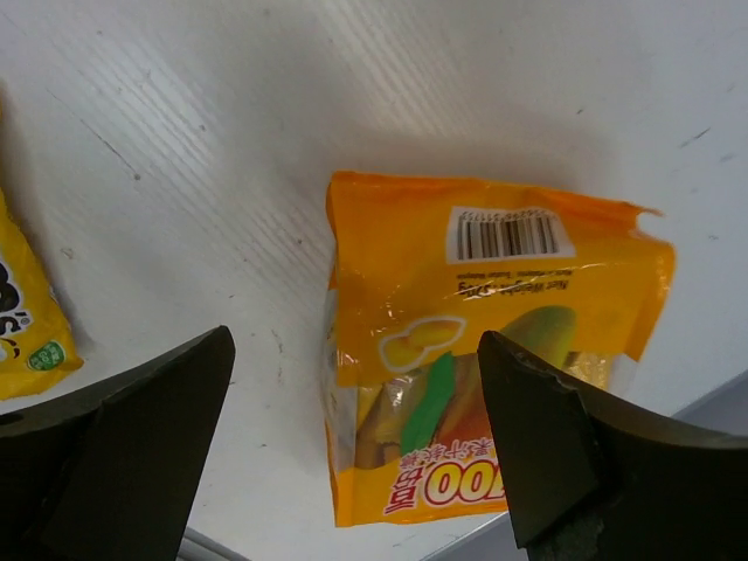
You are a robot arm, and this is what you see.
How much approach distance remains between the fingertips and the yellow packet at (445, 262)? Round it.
3 centimetres.
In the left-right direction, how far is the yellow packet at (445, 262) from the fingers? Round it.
Roughly 3 centimetres to the right.
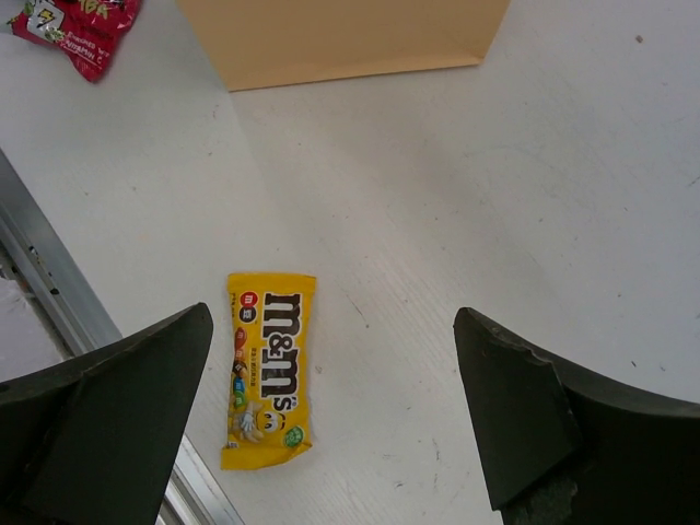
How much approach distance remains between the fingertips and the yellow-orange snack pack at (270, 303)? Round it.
9 centimetres.
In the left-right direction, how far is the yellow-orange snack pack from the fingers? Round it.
Roughly 5 centimetres to the left.
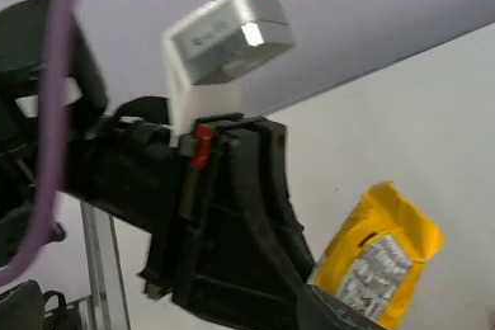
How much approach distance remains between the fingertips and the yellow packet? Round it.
5 centimetres.
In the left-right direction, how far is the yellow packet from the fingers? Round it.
Roughly 8 centimetres to the right.
